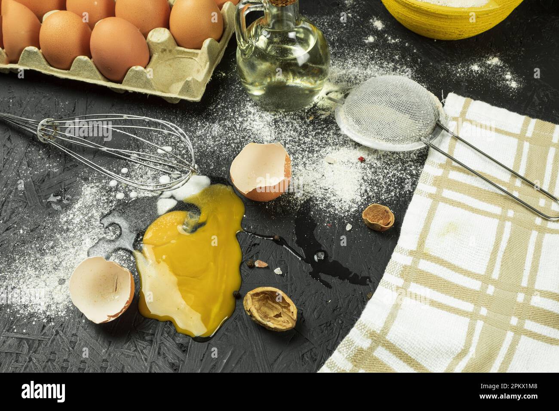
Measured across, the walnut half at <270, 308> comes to 3 cm.
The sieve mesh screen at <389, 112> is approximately 7 cm in width.
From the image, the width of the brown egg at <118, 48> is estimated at 4 cm.
